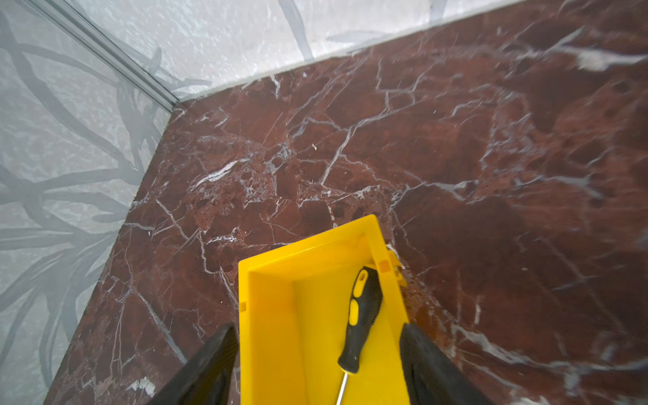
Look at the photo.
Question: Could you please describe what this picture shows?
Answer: A yellow open-topped bin holding a tool with a black and yellow handle sits on a dark reddish-brown marbled surface, with dark gripper fingers at the bottom and pale patterned surfaces behind.

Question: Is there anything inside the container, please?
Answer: Yes, there is something inside it.

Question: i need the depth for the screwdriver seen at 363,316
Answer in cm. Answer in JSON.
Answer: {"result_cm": 19.1}

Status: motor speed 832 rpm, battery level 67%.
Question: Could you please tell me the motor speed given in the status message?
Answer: 832 rpm

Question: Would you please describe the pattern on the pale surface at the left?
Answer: It has grey, branch-like streaks on a whitish background.

